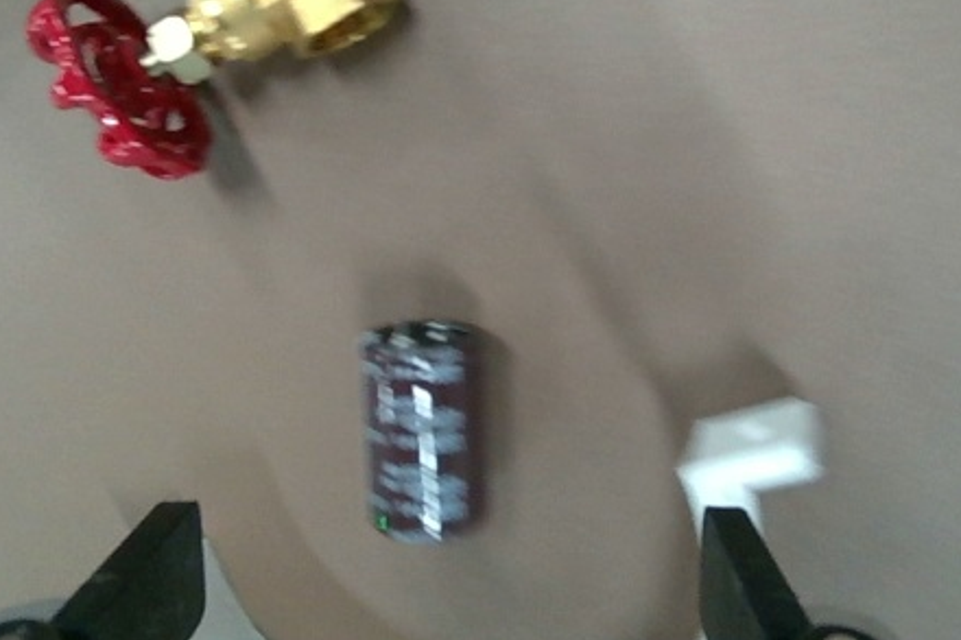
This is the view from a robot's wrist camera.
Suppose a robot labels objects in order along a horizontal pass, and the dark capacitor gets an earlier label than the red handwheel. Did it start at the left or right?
Right
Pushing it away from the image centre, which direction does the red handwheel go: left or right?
Left
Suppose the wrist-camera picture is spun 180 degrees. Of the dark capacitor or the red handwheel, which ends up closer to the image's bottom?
The red handwheel
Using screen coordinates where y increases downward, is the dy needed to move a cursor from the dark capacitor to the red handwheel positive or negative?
Negative
